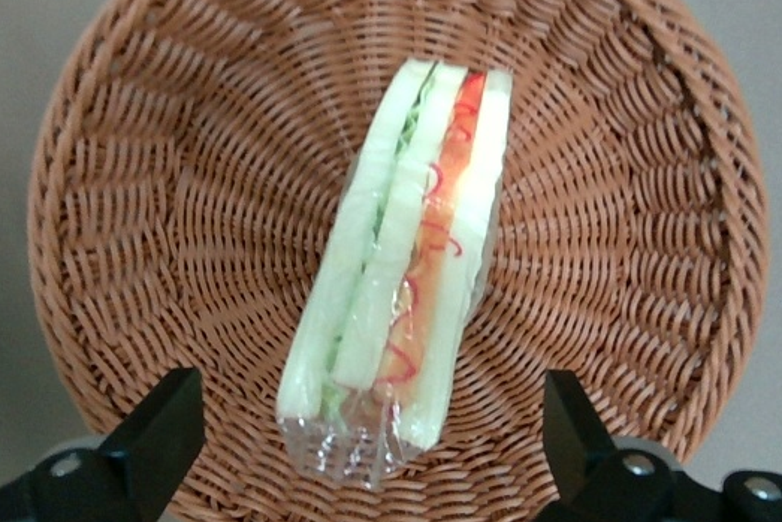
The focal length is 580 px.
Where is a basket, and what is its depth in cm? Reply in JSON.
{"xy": [219, 93], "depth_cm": 26.5}
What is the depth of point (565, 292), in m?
0.267
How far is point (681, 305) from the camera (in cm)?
24.3
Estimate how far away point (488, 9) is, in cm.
25.1
